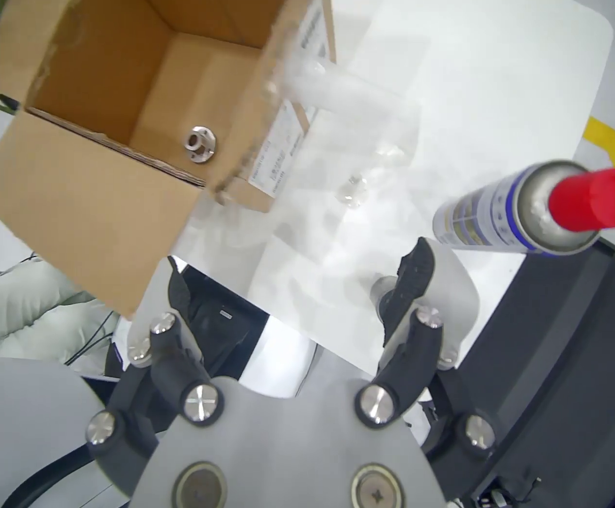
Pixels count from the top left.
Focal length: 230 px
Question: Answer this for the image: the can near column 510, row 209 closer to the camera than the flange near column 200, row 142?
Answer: Yep.

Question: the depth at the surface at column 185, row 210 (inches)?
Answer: About 7.3 inches.

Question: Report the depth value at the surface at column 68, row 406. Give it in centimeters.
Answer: About 26.4 centimeters.

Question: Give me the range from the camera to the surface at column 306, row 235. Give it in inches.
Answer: About 13.4 inches.

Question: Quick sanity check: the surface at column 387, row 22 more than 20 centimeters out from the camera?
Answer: Yep.

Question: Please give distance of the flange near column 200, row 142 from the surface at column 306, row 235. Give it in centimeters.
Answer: About 21.2 centimeters.

